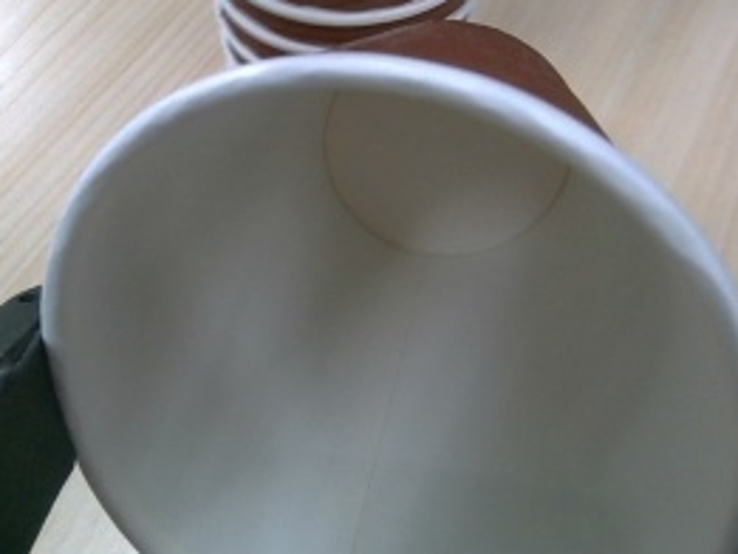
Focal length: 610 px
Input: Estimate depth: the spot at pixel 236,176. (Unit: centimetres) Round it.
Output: That's 9 centimetres.
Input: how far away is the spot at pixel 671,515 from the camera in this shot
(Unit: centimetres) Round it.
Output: 8 centimetres, roughly.
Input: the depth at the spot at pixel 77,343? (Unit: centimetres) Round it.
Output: 7 centimetres, roughly.
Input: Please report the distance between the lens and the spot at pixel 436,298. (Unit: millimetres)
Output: The depth is 137 millimetres.
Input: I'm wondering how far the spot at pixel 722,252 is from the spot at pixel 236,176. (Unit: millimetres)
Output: They're about 196 millimetres apart.
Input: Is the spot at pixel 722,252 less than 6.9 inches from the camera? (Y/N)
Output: N
